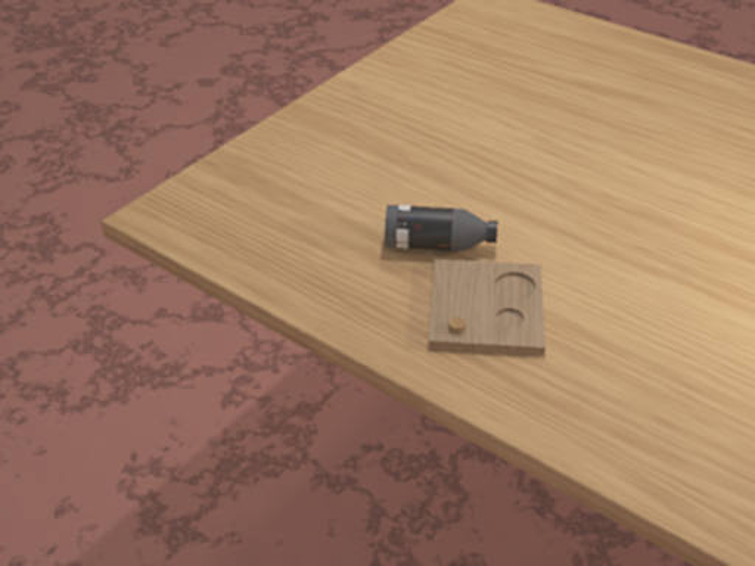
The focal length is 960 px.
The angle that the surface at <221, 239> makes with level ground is 0°.
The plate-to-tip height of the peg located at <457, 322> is 9mm.
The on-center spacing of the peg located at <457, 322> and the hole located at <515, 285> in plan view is 110mm.
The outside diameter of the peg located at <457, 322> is 20mm.
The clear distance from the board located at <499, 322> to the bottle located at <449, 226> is 19mm.
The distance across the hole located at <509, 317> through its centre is 34mm.
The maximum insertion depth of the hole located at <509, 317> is 5mm.
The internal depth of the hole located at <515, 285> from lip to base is 6mm.
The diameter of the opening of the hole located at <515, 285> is 52mm.
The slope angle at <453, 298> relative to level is 0°.
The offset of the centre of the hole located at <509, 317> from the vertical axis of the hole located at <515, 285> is 61mm.
